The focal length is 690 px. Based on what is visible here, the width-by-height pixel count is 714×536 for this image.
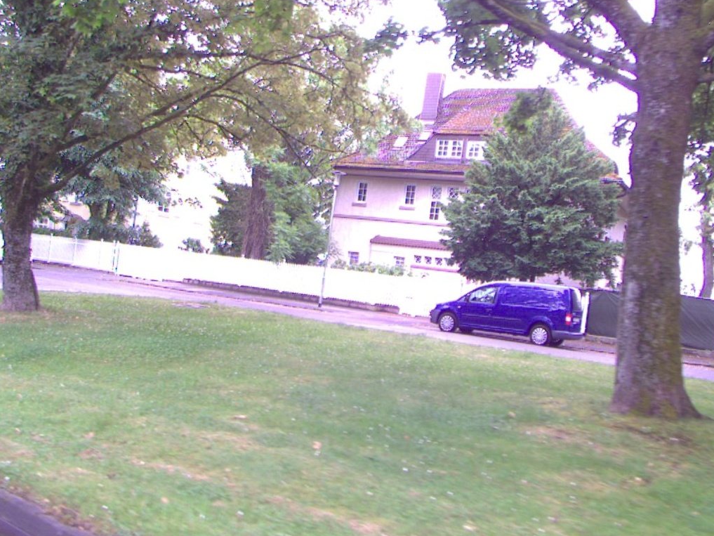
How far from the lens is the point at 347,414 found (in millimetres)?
6930

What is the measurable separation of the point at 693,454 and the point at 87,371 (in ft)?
23.2

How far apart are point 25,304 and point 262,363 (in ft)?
18.0

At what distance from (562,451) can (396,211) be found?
3114 centimetres

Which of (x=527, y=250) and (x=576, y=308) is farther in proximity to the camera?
(x=527, y=250)

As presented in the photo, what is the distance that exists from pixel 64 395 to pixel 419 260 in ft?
97.5

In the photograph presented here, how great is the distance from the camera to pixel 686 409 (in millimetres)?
7072

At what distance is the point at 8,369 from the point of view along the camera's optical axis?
842cm

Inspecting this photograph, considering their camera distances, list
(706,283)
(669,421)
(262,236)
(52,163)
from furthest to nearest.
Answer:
(706,283)
(262,236)
(52,163)
(669,421)

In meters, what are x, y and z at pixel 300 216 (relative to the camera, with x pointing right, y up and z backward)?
(-3.13, 2.81, -40.05)

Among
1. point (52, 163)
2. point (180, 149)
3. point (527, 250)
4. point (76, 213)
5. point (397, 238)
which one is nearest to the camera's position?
point (52, 163)

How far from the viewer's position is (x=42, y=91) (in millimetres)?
10813

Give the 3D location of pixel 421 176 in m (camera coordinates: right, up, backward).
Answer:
(3.34, 4.43, -35.40)

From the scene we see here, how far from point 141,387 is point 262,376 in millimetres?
1661

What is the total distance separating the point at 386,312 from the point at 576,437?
22238 millimetres

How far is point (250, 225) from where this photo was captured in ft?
112

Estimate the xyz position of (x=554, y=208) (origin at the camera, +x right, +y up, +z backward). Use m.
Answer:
(7.26, 2.10, -25.12)

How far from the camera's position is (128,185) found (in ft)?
132

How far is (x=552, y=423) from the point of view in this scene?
703cm

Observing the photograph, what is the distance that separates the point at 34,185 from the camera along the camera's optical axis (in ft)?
43.3

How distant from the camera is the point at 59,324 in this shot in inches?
488

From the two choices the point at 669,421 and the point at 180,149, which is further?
the point at 180,149

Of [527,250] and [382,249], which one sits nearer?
[527,250]
